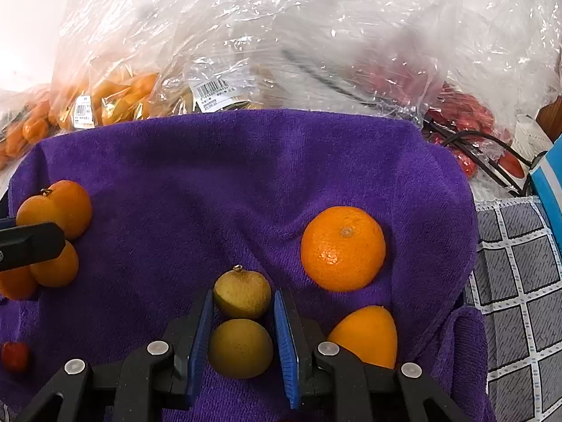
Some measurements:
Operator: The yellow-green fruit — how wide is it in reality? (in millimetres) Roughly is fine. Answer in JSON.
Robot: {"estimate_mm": 25}
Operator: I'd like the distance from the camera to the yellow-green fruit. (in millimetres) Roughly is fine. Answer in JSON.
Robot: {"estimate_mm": 111}
